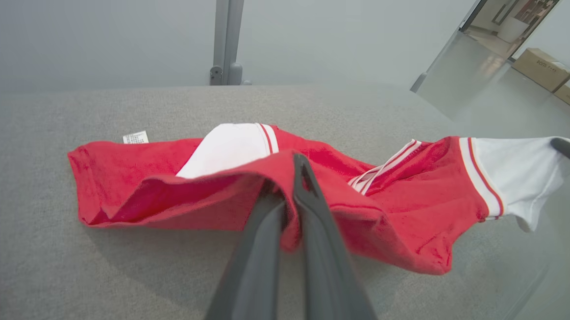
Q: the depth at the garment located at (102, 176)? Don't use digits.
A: two hundred twenty-eight millimetres
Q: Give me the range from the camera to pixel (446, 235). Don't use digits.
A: two hundred ten millimetres
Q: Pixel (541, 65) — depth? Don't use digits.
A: two thousand four hundred ninety-six millimetres
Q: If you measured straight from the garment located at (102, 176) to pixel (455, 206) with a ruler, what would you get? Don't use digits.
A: three hundred forty millimetres
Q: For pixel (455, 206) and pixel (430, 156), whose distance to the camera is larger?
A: pixel (430, 156)
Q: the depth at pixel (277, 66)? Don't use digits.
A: seven hundred ninety-one millimetres
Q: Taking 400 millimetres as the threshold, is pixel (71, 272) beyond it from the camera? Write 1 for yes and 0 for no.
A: 0
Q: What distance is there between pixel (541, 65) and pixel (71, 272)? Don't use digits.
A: three thousand nine hundred ninety-three millimetres
